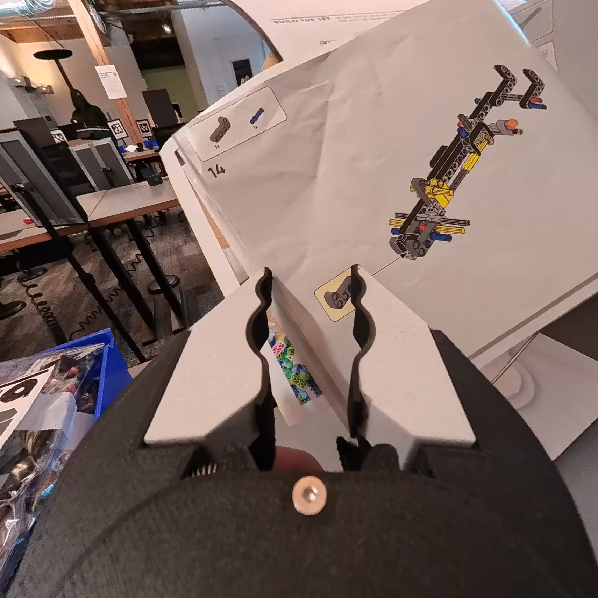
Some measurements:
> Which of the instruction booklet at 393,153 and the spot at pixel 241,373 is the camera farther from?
instruction booklet at 393,153
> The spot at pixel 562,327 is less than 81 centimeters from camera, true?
Yes
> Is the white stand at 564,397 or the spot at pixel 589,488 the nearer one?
spot at pixel 589,488
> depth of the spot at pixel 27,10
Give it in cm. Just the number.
422.8
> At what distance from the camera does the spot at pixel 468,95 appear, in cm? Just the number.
16.3
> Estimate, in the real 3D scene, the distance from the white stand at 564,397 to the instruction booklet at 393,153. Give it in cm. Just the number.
31.2
